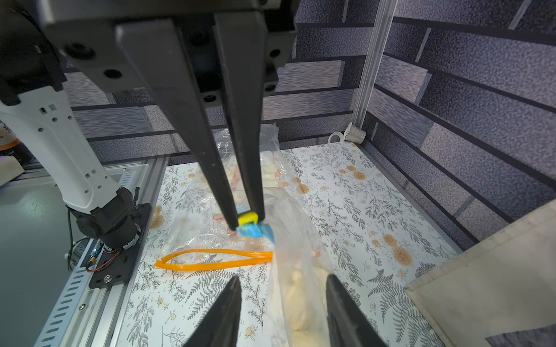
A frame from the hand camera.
Prompt: Pick the farther one: the spot at pixel <466, 159> or the spot at pixel <504, 236>. Tell me briefly.
Response: The spot at pixel <466, 159>, by depth.

Prompt: Which of the spot at pixel <396, 235> and the spot at pixel <383, 196> is at the front, depth-wise? Tell me briefly.
Response: The spot at pixel <396, 235>.

Prompt: Work out how far the spot at pixel <444, 175> is from the camera's viewpoint. No need to be exact. Tell me briefly.
Response: 0.51 m, roughly.

Prompt: depth of the spot at pixel <161, 185> relative to the spot at pixel <228, 114>, how much more
No need to be exact. Tell me briefly.
Response: Around 0.51 m, I think.

Prompt: Estimate the distance that separates the spot at pixel <383, 196> and the spot at pixel <228, 114>. No need to be exact. Tell me briefly.
Response: I get 0.60 m.

Prompt: What's the straight distance from the spot at pixel <466, 159> over to the spot at pixel <396, 235>? No need to be exact. Tell me briefly.
Response: Just about 0.23 m.

